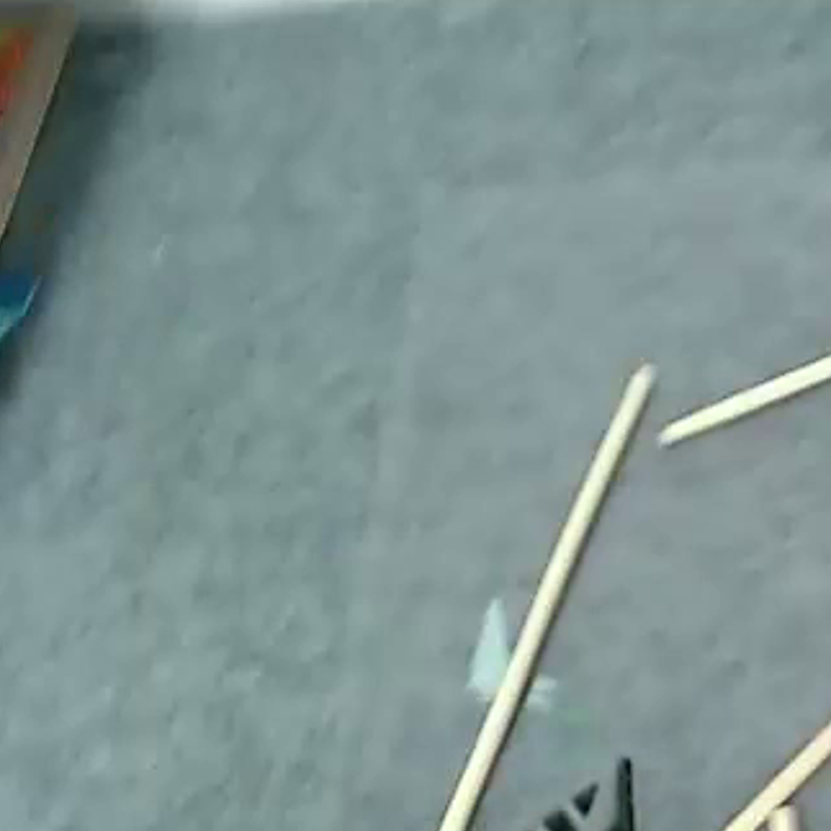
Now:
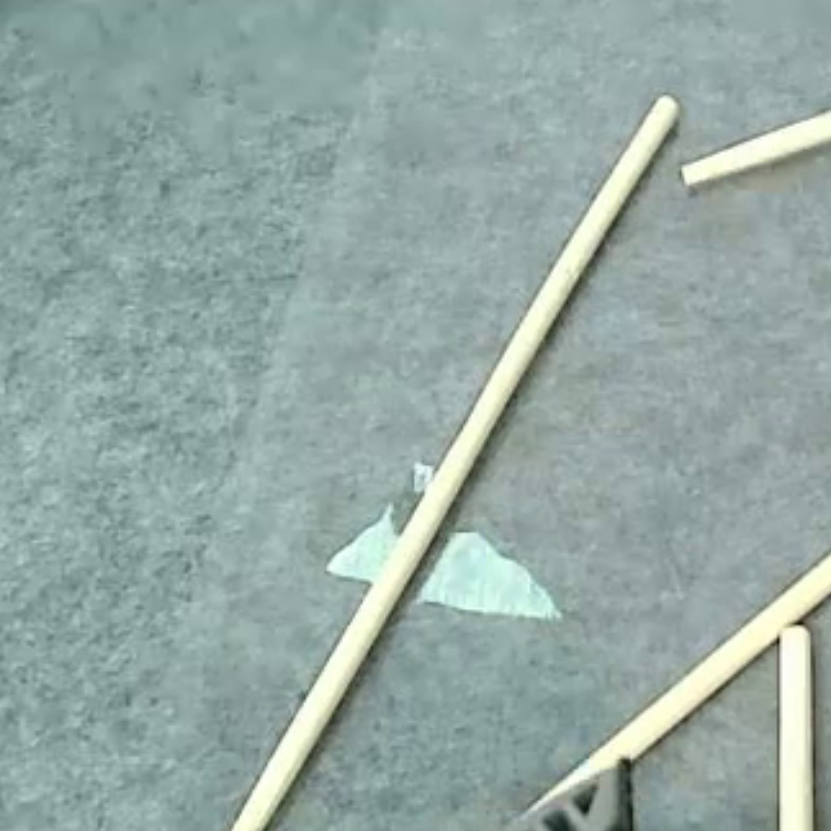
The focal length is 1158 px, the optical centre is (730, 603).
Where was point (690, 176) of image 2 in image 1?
[668, 434]
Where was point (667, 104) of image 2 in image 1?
[644, 370]
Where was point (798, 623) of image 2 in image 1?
[786, 803]
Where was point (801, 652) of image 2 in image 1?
[790, 824]
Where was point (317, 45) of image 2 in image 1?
[352, 313]
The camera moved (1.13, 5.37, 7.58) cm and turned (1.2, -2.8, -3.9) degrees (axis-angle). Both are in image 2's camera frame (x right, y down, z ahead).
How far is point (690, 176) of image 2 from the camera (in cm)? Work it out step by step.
Match in image 1: (668, 434)
Lens distortion: small
Without the rotation = (668, 434) rotated by (-1.2, 2.8, 3.9) degrees = (735, 457)
Disparity in y = 457 - 176 = 281 px
Pixels from centre = 457 - 603 = -146 px
Depth = (focal length · move down - pixels from centre · move ahead) / disparity = (1158 · 5.37 - (-146) · 7.58) / 281 = (6218.46 - (-1106.68)) / 281 = 7325.14 / 281 = 26.1 cm
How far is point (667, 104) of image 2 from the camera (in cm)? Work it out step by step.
Match in image 1: (644, 370)
Lens distortion: small
Without the rotation = (644, 370) rotated by (-1.2, 2.8, 3.9) degrees = (716, 392)
Disparity in y = 392 - 104 = 288 px
Pixels from centre = 392 - 603 = -211 px
Depth = (focal length · move down - pixels from centre · move ahead) / disparity = (1158 · 5.37 - (-211) · 7.58) / 288 = (6218.46 - (-1599.38)) / 288 = 7817.84 / 288 = 27.1 cm
